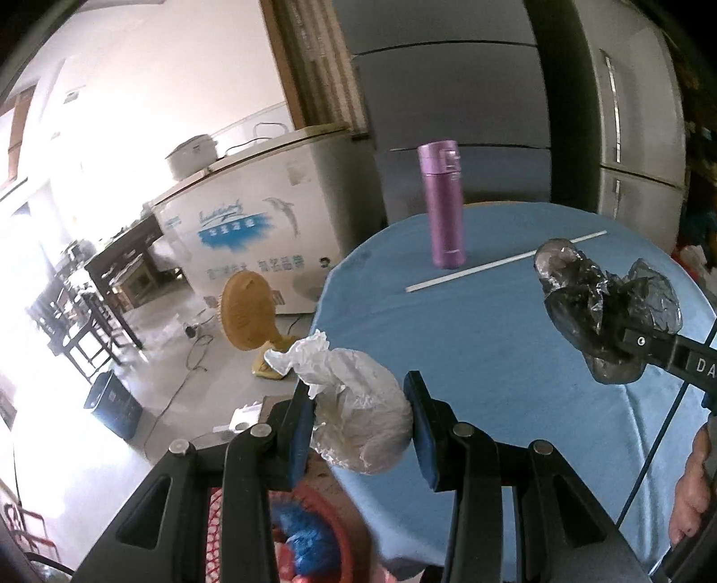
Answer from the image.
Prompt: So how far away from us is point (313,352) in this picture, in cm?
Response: 10.4 cm

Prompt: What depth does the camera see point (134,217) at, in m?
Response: 1.999 m

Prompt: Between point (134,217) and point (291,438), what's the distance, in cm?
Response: 312.3 cm

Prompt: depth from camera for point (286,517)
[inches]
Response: 11.1 in

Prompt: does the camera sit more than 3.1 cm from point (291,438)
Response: yep

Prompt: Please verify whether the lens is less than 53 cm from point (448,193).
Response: yep

